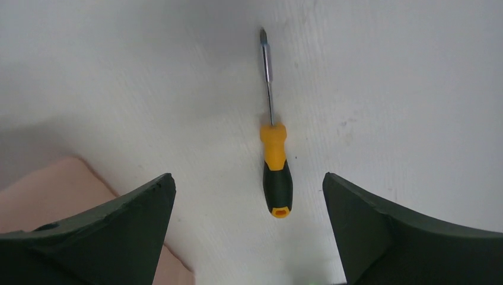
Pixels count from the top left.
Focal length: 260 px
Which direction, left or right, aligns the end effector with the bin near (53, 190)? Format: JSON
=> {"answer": "left"}
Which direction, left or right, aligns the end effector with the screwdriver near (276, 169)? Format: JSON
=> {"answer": "right"}
